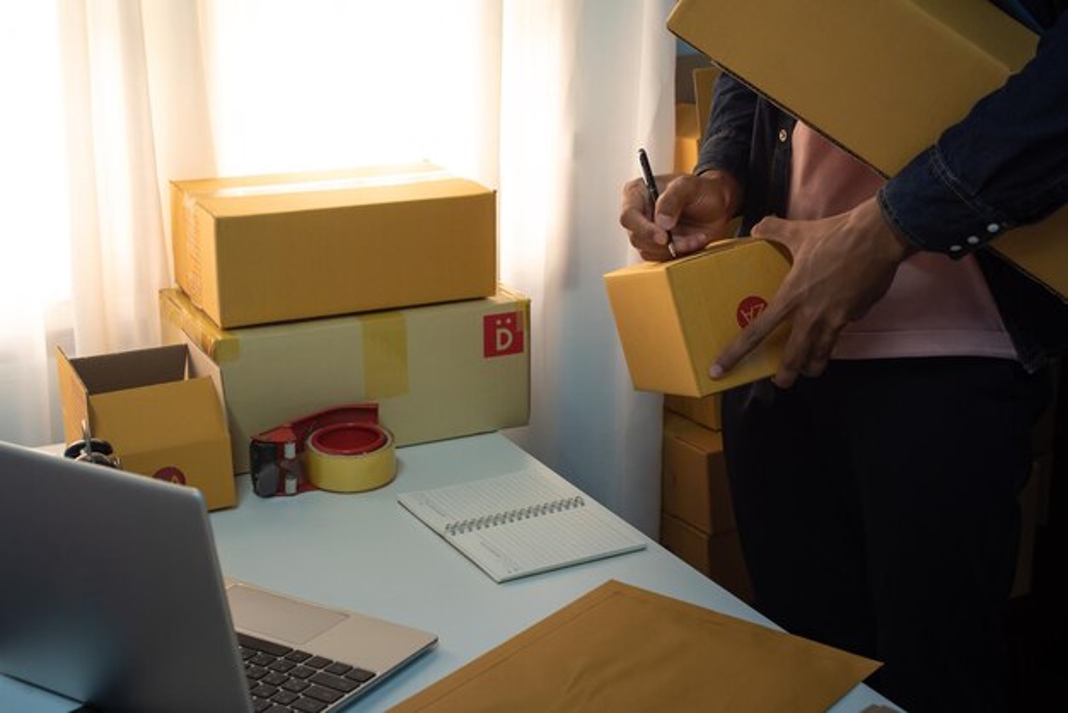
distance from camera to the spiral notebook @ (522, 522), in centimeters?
218.1
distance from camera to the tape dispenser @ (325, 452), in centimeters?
226.9
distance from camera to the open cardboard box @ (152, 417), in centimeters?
222.9
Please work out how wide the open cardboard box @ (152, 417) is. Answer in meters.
0.147
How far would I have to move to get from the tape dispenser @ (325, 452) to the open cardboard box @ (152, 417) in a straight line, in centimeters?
19.4
